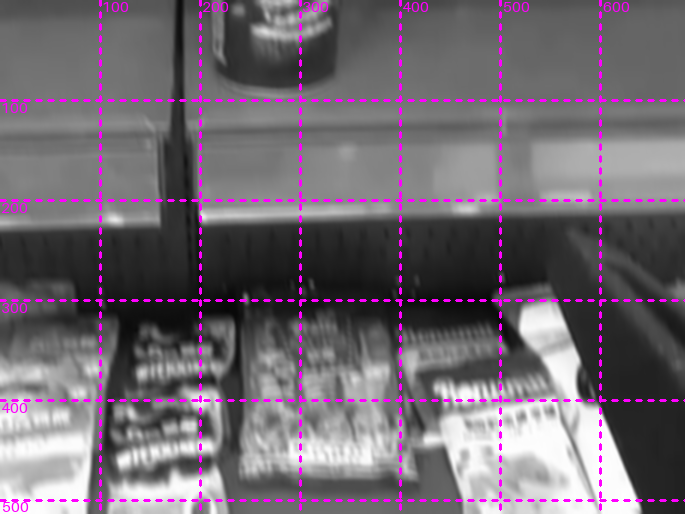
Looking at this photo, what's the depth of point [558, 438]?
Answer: 0.692 m
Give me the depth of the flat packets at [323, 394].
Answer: 0.690 m
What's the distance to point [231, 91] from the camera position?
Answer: 0.365 m
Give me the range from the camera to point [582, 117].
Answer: 0.357 m
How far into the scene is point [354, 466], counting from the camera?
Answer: 0.638 m
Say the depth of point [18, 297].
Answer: 0.730 m
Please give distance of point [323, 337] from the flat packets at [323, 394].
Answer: 0.070 m
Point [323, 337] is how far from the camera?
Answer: 0.739 m
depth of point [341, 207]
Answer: 0.346 m
